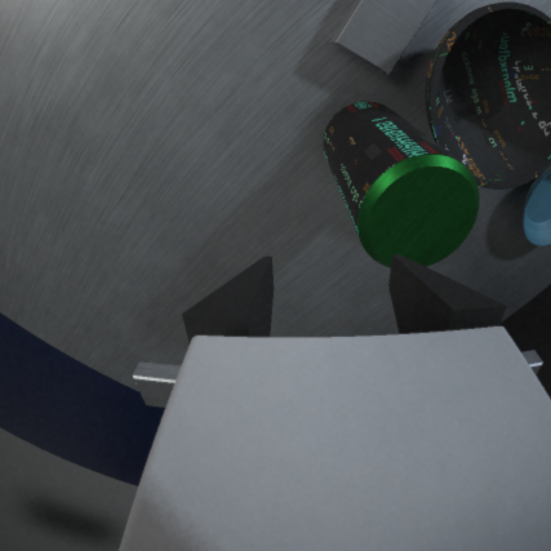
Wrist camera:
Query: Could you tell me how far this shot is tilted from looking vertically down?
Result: 40°
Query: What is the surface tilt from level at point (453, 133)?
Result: 49°
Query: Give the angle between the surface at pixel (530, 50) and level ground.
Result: 53°
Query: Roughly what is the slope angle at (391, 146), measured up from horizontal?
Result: 90°
